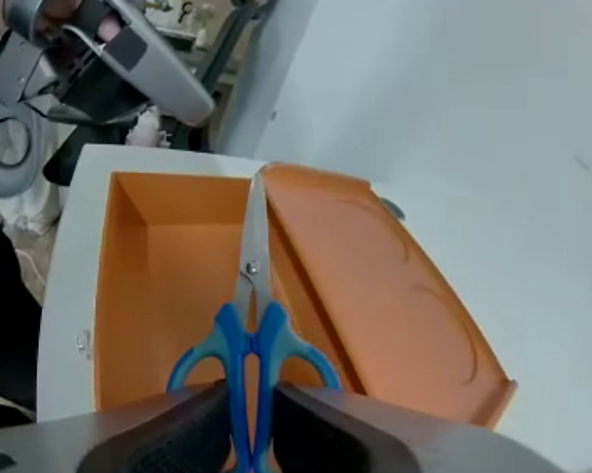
Which is nearer to the camera, would you say: the spot at (148, 193) or the spot at (86, 83)? The spot at (86, 83).
If I'm looking through this camera, how far away is the spot at (257, 123)? Round it. About 82 cm.
Now determine: the spot at (433, 326) or the spot at (230, 72), which is farther from the camera? The spot at (230, 72).
is the spot at (71, 327) behind the spot at (242, 405) depth-wise
Reply YES or NO. YES.
Tell me how far it is between the spot at (148, 193) and the spot at (230, 72). Round it. About 103 cm.
